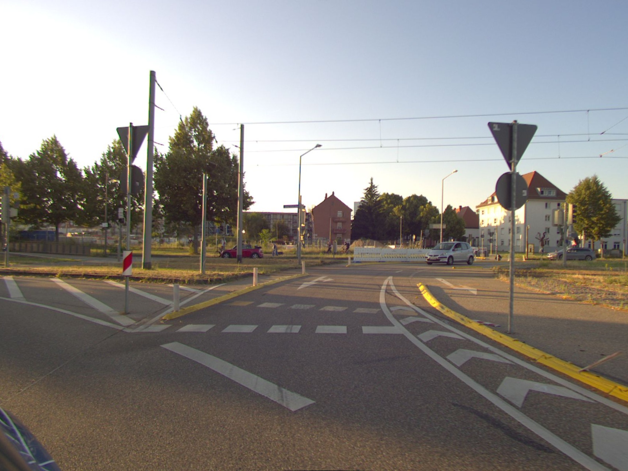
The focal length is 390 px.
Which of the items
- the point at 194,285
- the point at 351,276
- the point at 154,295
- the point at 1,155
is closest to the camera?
the point at 154,295

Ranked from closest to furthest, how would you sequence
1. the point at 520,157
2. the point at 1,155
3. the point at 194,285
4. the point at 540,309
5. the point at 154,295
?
the point at 520,157
the point at 540,309
the point at 154,295
the point at 194,285
the point at 1,155

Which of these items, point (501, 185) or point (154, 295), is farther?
point (154, 295)

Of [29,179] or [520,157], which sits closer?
[520,157]

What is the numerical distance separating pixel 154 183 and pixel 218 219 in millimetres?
7396

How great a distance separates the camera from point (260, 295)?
10.3 meters

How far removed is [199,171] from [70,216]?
18.4m

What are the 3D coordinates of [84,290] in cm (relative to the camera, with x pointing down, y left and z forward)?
(158, 681, 1183)

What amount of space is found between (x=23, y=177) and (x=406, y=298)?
51.8m

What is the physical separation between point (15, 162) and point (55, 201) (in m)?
7.37

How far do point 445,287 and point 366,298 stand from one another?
3.64m

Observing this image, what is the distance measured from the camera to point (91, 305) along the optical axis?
915 centimetres

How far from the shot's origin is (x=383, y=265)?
84.2 ft

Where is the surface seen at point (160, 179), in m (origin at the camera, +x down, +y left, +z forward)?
(-5.49, 15.39, 39.73)

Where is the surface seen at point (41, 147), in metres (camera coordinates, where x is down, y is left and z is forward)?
(-10.19, 32.59, 47.83)

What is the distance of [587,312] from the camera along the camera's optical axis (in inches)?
299

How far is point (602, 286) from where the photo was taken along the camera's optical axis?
439 inches

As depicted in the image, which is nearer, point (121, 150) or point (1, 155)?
point (121, 150)

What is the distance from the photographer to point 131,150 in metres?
7.90

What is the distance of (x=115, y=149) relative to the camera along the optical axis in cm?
4510

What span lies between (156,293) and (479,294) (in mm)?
8897

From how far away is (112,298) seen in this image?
10.2 metres

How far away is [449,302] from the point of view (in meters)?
8.97
